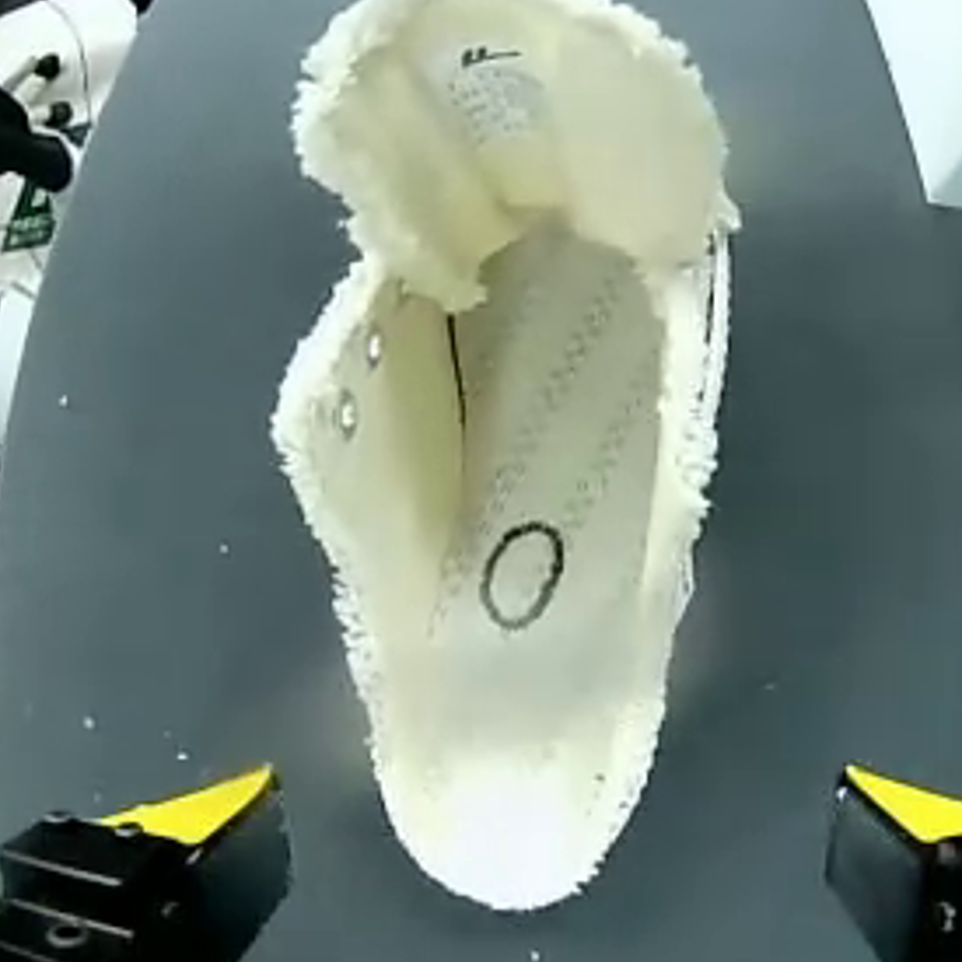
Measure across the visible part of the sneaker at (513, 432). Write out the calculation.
Real size ≈ 8.4 cm
Opposite edges: (271, 416), (714, 447)
Size in the image = √((714 − 271)² + (447 − 416)²) = 444 px
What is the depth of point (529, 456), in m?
0.23
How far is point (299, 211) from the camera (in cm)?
24.9
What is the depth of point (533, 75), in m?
0.13
